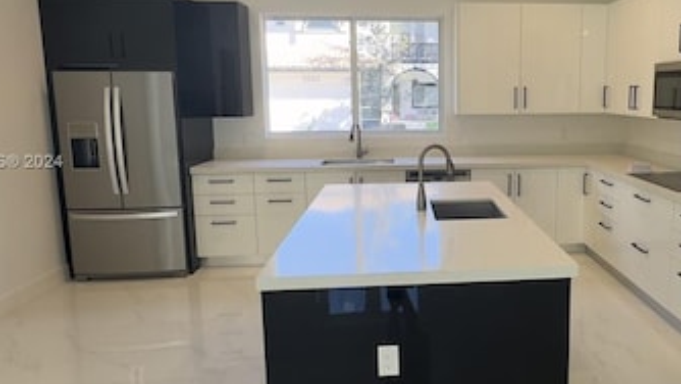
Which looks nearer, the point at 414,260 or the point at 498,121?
the point at 414,260

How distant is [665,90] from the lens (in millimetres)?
3358

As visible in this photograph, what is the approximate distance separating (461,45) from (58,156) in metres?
3.25

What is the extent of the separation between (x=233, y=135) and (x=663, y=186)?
145 inches

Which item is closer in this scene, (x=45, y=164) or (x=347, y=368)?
(x=347, y=368)

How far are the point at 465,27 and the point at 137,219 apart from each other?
302 cm

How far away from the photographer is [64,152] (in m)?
4.72

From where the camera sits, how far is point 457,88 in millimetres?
4759

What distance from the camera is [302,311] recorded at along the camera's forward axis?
204 centimetres

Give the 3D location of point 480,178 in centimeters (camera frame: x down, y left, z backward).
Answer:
(-11, -117, -455)

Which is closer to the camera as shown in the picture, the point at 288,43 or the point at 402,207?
the point at 402,207

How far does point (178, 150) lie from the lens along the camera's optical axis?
15.3 ft

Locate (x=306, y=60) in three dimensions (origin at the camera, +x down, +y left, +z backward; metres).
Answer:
(-1.20, 0.26, -5.20)

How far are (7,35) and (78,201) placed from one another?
4.09 feet

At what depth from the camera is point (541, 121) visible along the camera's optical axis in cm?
505

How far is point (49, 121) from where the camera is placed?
4.73 metres

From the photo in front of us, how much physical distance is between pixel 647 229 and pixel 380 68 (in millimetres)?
2779

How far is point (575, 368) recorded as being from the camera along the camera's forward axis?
283cm

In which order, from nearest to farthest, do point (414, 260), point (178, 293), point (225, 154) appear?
point (414, 260) → point (178, 293) → point (225, 154)

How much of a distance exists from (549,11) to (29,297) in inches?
177

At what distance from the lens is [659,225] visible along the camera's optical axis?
320 centimetres

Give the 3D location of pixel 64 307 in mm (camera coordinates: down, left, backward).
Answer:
(767, 1807, -4355)

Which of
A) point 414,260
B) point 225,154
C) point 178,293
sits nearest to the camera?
point 414,260
